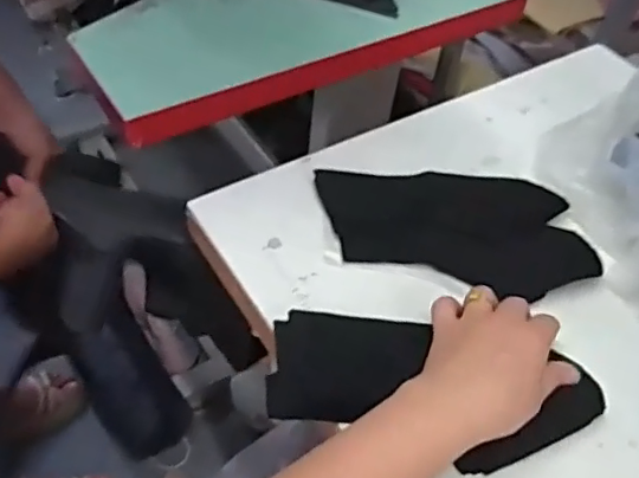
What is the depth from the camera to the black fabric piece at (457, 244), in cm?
58.8
